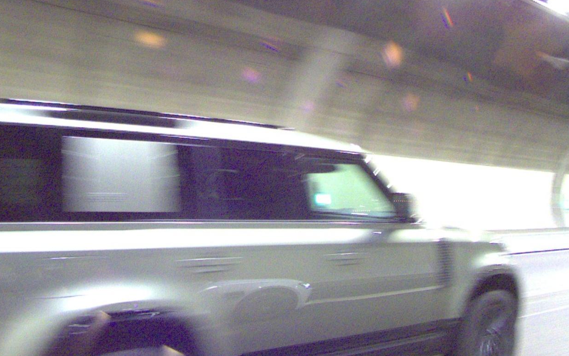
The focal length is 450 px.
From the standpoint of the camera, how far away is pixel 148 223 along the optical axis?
214 cm

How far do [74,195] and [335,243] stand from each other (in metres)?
1.60

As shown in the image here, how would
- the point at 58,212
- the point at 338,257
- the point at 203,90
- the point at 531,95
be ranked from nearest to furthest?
the point at 58,212 < the point at 338,257 < the point at 203,90 < the point at 531,95

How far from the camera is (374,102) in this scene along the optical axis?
660 inches

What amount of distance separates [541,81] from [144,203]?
21.1 meters

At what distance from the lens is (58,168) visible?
2.09 meters

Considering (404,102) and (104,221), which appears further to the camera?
(404,102)

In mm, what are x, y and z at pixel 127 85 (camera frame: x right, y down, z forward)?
(-4118, -2326, 11556)

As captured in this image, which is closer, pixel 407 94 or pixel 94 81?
pixel 94 81

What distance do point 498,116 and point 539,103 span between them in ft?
7.48

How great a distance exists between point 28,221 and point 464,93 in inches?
755

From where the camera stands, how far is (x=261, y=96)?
553 inches

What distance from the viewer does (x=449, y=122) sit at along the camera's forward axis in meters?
19.8

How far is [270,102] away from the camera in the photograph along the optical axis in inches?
565

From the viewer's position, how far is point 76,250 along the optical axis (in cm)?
188

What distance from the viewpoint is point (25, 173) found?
6.34 ft

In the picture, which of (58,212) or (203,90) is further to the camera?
(203,90)

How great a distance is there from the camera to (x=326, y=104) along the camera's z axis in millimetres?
15625

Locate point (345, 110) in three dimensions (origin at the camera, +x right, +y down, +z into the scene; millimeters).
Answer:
(2074, -2250, 16318)

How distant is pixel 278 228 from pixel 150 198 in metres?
1.50

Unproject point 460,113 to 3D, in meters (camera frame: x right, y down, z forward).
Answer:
(7.15, -2.53, 19.85)

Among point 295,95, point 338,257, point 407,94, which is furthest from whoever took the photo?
point 407,94

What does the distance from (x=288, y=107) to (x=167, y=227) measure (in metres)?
12.9
